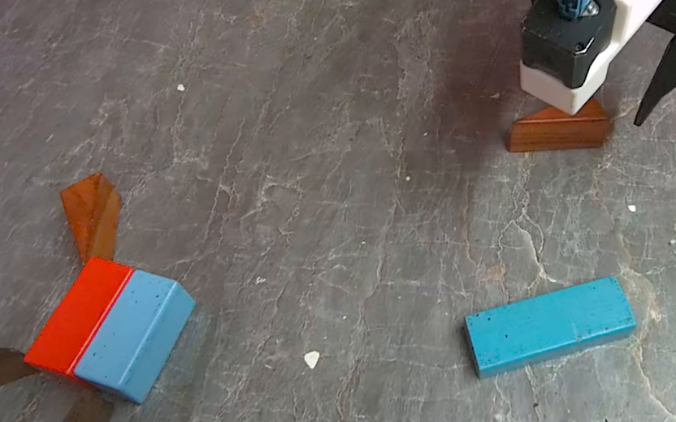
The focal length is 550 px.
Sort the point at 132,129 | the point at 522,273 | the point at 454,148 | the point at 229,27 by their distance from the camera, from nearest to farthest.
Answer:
the point at 522,273 → the point at 454,148 → the point at 132,129 → the point at 229,27

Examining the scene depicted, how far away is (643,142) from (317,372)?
0.848ft

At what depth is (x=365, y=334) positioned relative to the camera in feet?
1.057

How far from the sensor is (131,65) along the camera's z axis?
1.573 ft

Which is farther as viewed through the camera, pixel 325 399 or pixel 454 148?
pixel 454 148

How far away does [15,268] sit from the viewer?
393 mm

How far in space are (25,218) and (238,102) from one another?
158 millimetres

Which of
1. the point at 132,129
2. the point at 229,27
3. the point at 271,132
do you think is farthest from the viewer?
the point at 229,27

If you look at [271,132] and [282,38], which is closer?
[271,132]

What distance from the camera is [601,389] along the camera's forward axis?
0.917ft

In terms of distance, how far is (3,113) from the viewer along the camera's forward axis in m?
0.472

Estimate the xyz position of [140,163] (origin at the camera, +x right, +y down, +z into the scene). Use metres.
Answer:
(-0.136, -0.034, 0.421)

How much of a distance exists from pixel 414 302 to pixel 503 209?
82 mm

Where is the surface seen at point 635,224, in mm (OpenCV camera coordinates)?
(189, 8, 321)

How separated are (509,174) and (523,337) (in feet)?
0.372

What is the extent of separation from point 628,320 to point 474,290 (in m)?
0.087

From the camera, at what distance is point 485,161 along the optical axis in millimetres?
366

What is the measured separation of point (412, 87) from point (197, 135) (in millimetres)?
163

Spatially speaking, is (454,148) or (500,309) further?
(454,148)

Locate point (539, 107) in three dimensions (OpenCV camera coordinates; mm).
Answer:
(150, -72, 381)

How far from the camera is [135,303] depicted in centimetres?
32.8

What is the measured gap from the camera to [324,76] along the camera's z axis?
1.428 feet

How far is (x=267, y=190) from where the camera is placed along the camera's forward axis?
388mm
